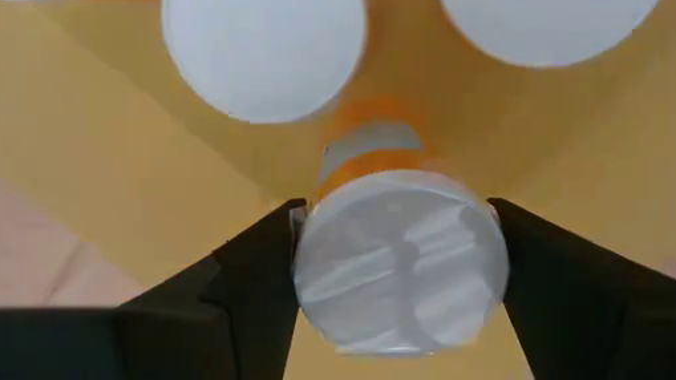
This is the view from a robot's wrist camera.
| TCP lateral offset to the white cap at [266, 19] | Left 1.2 inches |
